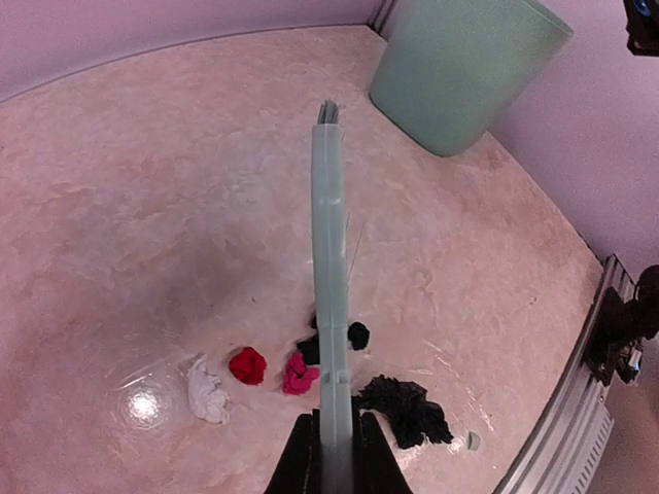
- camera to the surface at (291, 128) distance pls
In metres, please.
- 0.442 m.
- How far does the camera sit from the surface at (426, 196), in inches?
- 18.0 in.
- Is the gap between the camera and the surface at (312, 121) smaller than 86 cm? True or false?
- True.
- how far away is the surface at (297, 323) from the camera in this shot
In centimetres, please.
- 31.4 cm.
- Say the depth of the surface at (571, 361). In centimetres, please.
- 40.1 cm.
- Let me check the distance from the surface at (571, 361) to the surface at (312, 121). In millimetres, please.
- 478 mm.
